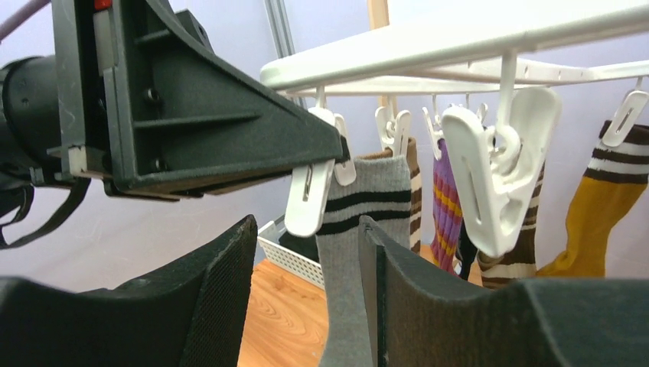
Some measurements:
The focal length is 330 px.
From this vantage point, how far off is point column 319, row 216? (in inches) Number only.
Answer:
5.3
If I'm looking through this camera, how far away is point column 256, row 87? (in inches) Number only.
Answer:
5.1
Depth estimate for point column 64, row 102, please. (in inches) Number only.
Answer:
4.8
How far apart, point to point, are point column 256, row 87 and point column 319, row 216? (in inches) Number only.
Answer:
2.3
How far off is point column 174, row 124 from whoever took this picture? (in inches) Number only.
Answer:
5.0
